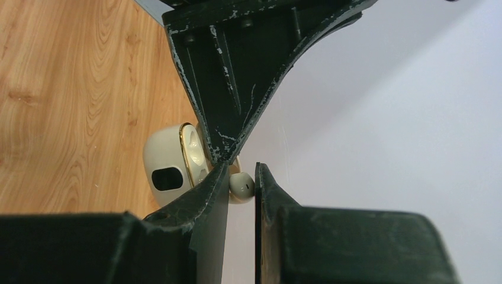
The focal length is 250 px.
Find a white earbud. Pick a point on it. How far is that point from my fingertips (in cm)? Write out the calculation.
Where the fingertips would meet: pixel (238, 171), depth ≈ 14.9 cm
White earbud: pixel (241, 180), depth ≈ 14.1 cm
Ahead = object depth - fingertip depth = 14.1 - 14.9 = -0.8 cm
Right of the fingertips ≈ 0.2 cm
Down from the fingertips ≈ 0.4 cm
Total distance = √(ahead² + right² + down²) = √((-0.8)² + 0.2² + 0.4²) = 0.9 cm
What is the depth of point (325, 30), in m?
0.117
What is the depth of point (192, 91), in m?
0.135
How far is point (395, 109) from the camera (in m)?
0.533
